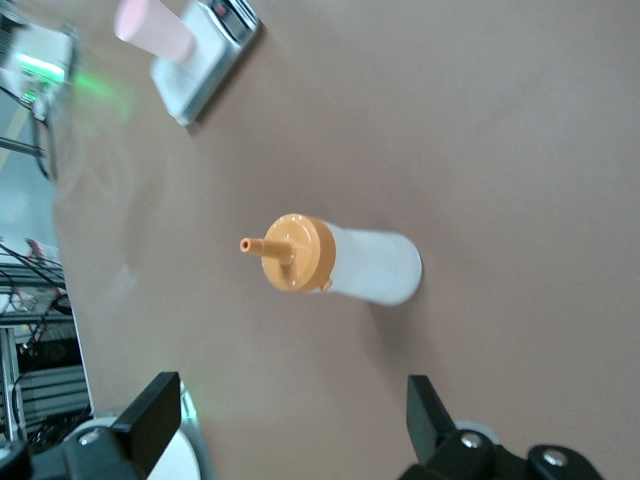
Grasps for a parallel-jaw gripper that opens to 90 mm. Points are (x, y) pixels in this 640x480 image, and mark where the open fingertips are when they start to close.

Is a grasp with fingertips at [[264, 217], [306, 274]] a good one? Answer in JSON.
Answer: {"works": true}

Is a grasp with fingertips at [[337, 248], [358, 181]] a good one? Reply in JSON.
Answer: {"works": false, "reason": "finger_hits_object"}

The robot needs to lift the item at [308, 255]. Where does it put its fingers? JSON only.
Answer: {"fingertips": [[265, 289], [295, 212]]}

